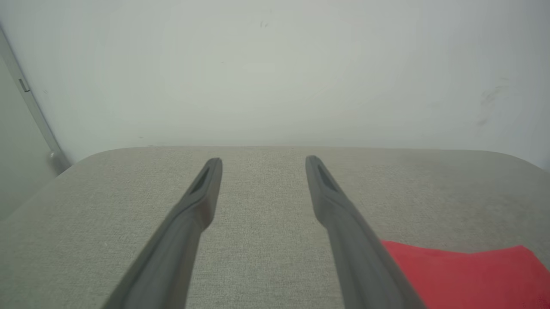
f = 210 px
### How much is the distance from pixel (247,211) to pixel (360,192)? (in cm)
approximately 18.9 centimeters

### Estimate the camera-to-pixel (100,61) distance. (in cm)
approximately 54.7 centimeters

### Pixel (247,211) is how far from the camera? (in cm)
approximately 30.7 centimeters

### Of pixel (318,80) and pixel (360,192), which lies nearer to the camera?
pixel (360,192)

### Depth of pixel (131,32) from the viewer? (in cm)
approximately 51.7 centimeters

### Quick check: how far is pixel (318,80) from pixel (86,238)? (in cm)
approximately 58.3 centimeters

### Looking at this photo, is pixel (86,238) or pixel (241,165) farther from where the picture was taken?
pixel (241,165)

